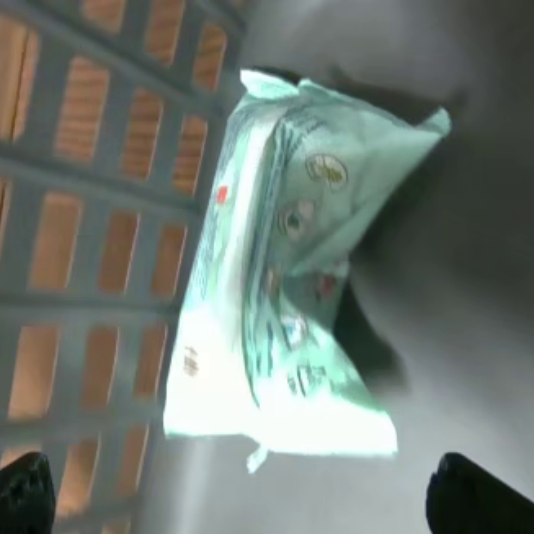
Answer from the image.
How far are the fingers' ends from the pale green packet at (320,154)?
approx 0.087 metres
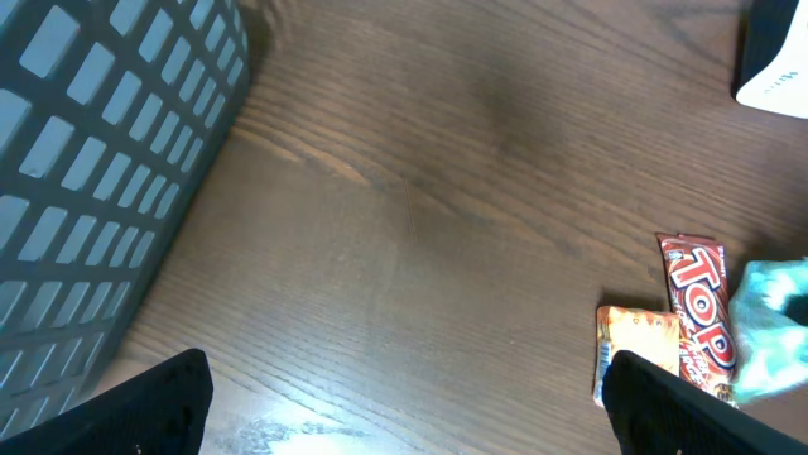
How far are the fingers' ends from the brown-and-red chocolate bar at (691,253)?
approx 0.340 metres
